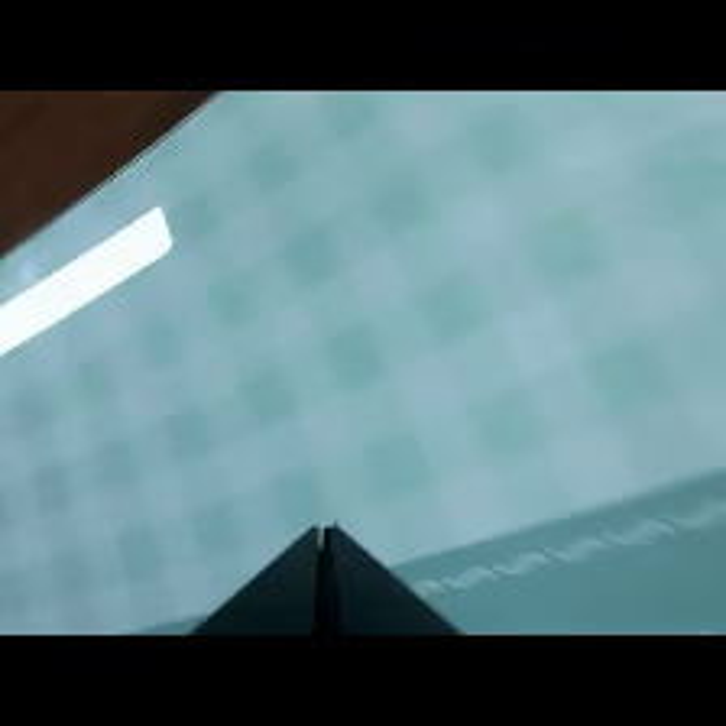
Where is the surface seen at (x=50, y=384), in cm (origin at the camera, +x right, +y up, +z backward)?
(-22.7, 1.7, -63.7)

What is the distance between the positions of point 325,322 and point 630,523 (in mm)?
234

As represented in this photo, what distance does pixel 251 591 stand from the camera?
5.90 inches

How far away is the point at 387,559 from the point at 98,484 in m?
0.252

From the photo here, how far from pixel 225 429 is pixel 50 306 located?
21.4 centimetres

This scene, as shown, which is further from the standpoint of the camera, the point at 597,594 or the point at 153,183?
the point at 153,183

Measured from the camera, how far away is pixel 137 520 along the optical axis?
0.578m

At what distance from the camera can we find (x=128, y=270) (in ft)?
1.987

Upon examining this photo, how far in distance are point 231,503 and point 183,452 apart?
0.191 ft

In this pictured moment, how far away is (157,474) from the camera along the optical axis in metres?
0.573

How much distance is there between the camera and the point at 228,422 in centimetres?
54.8

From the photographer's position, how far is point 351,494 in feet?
1.642

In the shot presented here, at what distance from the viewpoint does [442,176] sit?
0.486 metres

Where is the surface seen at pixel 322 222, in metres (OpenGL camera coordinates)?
(0.005, 0.129, -0.526)

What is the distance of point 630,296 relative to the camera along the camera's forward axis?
427 millimetres

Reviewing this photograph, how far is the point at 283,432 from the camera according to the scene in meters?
0.528

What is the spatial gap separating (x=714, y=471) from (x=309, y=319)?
0.270 metres

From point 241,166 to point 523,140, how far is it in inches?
8.14

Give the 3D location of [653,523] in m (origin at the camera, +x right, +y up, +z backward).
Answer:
(0.189, -0.067, -0.416)
